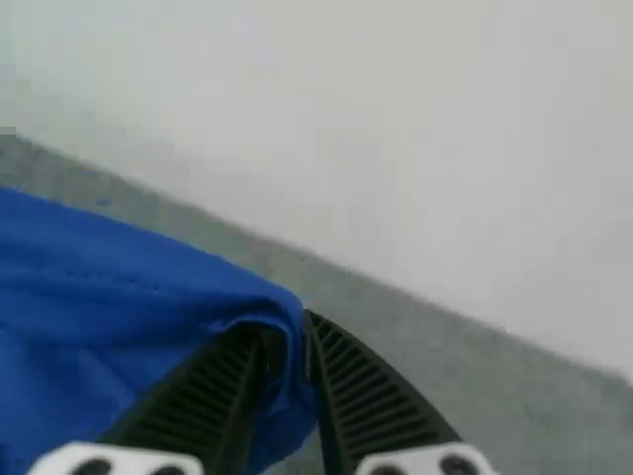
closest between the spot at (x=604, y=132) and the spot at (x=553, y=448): the spot at (x=604, y=132)
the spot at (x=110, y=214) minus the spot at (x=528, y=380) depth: -9.0 centimetres
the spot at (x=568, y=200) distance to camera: 35.1 centimetres
